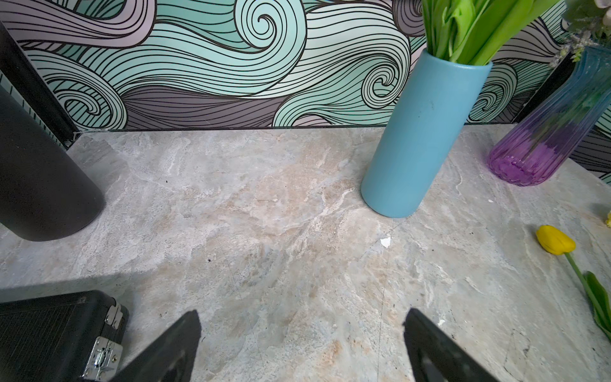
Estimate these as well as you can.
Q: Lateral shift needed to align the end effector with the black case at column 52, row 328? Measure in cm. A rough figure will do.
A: My estimate is 21 centimetres left.
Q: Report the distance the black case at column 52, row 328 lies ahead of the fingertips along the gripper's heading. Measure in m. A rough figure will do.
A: About 0.05 metres, forward only.
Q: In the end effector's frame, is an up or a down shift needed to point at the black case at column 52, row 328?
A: You'd move down.
